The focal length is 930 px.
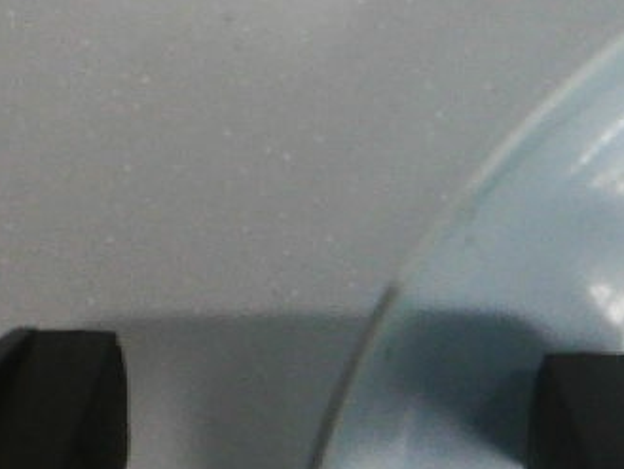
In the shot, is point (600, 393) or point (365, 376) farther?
point (365, 376)

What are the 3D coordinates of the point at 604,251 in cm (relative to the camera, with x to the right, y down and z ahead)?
(3.8, 0.2, 12.1)

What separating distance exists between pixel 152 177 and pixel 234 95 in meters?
0.015

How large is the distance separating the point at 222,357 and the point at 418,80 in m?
0.046

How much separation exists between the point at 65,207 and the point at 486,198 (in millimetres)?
54

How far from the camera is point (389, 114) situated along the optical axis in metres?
0.117

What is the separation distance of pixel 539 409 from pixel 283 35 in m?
0.055

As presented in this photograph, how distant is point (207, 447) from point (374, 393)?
0.025 metres

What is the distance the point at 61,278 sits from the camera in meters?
0.123

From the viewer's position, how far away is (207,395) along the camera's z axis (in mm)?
129

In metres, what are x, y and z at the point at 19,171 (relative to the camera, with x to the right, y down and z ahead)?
(-0.037, -0.008, 0.118)

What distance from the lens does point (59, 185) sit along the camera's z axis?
11.9 centimetres

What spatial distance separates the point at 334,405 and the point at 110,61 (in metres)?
0.054

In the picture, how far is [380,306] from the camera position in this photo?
124 millimetres

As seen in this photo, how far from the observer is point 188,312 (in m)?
0.125

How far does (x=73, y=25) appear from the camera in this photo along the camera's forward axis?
0.113 m

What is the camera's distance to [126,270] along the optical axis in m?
0.123

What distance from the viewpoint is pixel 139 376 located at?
0.128 m

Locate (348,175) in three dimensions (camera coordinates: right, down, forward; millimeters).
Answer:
(5, -8, 119)
